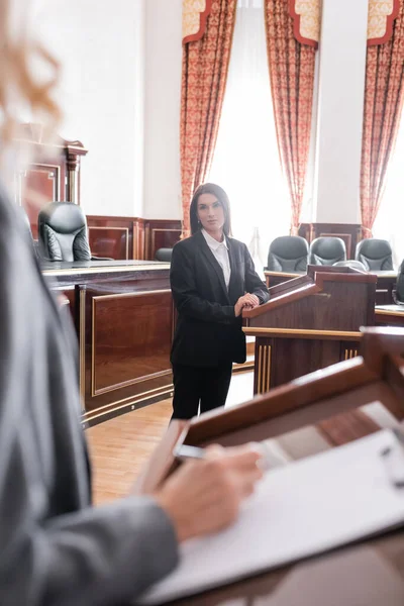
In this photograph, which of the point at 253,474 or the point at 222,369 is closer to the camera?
the point at 253,474

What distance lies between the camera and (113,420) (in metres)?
4.03

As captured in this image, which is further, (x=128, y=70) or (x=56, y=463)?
(x=128, y=70)

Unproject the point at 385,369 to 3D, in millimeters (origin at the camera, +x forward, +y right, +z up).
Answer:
(628, 187, -67)

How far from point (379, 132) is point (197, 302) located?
6696mm

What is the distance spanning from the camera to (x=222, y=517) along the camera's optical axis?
1.63ft

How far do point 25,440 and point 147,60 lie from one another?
9.08 metres

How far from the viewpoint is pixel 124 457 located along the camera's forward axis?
3389mm

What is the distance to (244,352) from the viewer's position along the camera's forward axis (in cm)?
278

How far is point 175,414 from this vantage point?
113 inches

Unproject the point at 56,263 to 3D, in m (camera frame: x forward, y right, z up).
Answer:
(4.36, -1.03, 0.28)

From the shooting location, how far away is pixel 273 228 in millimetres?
8586

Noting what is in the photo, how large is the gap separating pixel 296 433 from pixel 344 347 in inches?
82.8

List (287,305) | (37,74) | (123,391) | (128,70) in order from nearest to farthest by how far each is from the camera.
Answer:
(37,74)
(287,305)
(123,391)
(128,70)

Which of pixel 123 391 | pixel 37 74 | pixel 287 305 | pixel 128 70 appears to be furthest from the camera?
pixel 128 70

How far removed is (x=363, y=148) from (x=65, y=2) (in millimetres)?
4223

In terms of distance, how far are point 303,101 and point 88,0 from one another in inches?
120

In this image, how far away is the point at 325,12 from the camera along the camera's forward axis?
8148mm

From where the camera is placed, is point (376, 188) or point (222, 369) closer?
point (222, 369)

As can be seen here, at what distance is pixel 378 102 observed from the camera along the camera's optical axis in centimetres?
837

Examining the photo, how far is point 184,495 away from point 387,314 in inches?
126

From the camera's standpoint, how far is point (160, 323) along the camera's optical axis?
437 cm

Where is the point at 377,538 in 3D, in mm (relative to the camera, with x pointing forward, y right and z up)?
(493, 140, -189)
